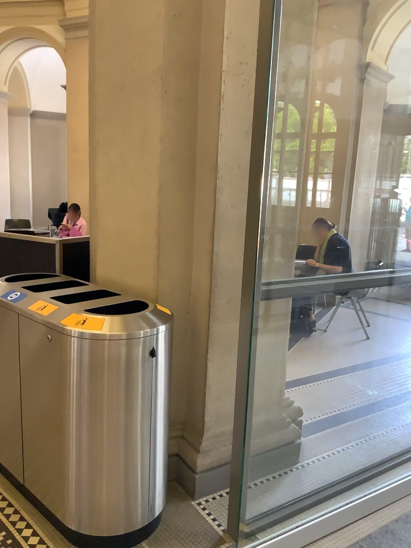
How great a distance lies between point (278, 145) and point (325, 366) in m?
2.46

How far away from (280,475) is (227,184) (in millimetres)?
1619

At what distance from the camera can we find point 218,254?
2.24 metres

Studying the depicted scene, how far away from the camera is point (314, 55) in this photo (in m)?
2.32

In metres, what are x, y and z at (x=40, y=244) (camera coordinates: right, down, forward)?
(-1.05, -0.18, 2.90)

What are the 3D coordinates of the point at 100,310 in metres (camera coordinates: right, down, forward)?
(-0.46, 0.16, 1.97)

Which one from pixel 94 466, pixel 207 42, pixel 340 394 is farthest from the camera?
pixel 340 394

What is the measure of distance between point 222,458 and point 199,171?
146 cm

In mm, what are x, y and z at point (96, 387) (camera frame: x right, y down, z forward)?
(-431, 450, 1788)

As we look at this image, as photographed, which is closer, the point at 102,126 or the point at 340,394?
the point at 102,126

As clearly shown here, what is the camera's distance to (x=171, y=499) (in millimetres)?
2289

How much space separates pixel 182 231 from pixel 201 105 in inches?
24.1

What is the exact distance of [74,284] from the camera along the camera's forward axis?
2502mm

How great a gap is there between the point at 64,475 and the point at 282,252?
1482 millimetres

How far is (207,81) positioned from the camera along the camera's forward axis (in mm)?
2117

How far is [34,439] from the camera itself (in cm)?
207

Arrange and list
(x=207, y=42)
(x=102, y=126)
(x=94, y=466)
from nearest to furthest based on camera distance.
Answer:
1. (x=94, y=466)
2. (x=207, y=42)
3. (x=102, y=126)

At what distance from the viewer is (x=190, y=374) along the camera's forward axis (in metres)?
2.43

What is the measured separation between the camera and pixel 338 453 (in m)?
2.76

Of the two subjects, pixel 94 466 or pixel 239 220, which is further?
pixel 239 220

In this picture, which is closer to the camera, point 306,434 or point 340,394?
point 306,434

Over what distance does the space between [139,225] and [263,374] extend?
1.05 metres

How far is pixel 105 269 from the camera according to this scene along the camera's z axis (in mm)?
2590
